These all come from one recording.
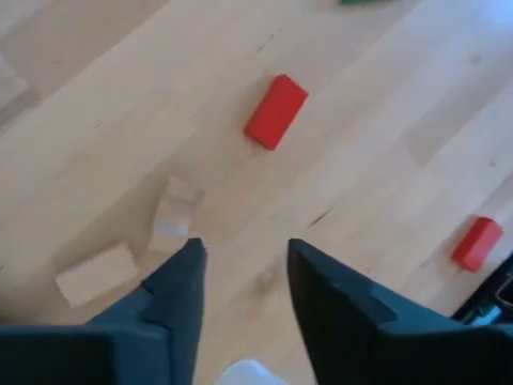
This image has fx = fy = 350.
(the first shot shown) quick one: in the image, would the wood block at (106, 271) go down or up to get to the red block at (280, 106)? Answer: up
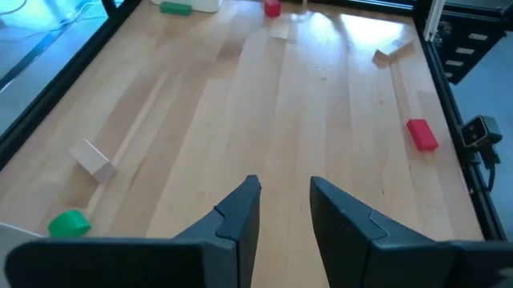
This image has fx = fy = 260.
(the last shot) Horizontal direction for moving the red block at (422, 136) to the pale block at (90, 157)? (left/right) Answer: left
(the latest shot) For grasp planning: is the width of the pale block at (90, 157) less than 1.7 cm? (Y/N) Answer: N
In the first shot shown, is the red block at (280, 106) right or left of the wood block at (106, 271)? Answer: right
